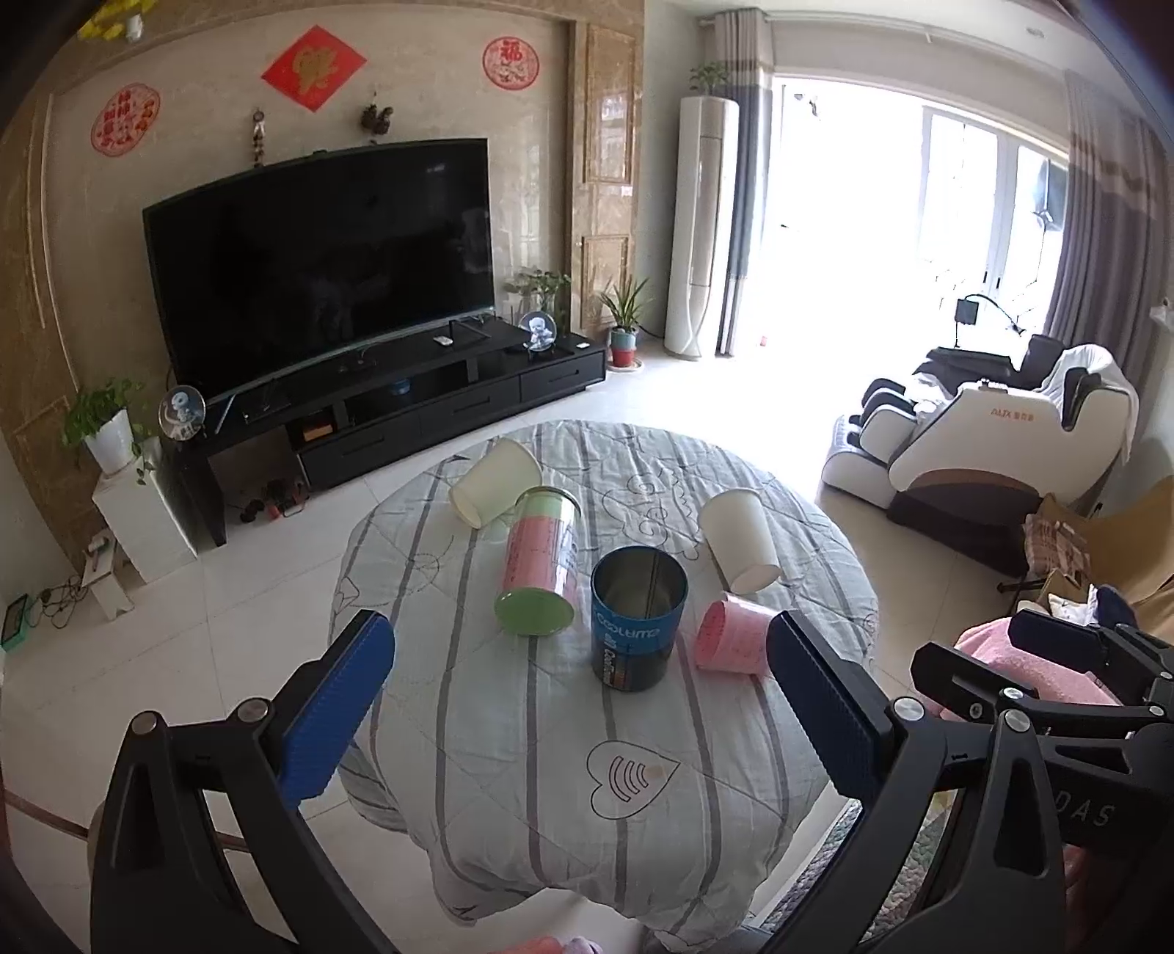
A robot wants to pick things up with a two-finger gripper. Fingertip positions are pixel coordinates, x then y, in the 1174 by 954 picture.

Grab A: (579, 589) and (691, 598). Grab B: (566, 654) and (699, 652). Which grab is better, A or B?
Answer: A

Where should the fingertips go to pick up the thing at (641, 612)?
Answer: [[575, 596], [693, 616]]

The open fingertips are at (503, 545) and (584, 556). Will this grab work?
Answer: Yes

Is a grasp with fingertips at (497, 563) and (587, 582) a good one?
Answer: Yes

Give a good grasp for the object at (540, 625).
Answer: [[497, 554], [587, 558]]

